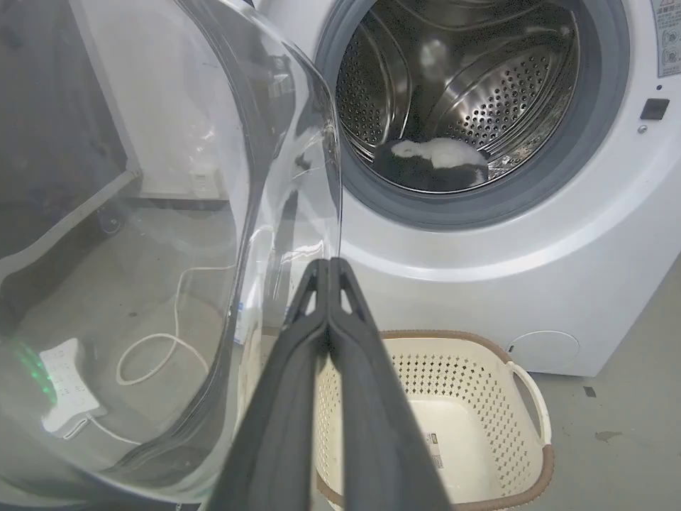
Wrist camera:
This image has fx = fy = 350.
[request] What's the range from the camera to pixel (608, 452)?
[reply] About 21.3 in
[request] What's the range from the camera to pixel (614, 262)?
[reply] About 18.1 in
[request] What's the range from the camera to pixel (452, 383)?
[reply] About 23.4 in
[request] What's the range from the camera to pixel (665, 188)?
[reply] About 15.3 in
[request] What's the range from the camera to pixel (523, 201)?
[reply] About 17.7 in
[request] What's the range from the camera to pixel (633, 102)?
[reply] About 14.2 in
